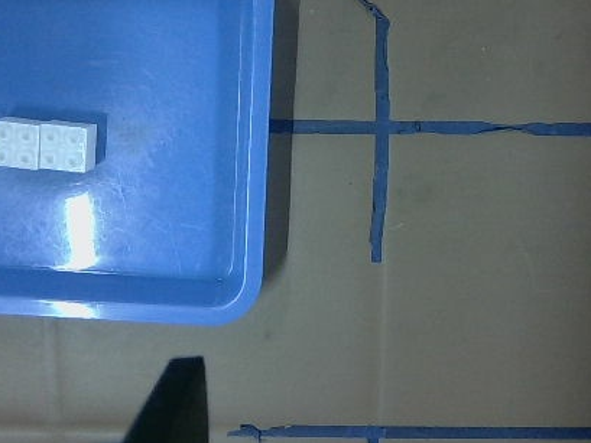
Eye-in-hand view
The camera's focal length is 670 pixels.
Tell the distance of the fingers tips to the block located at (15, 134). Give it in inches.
approx. 15.6in
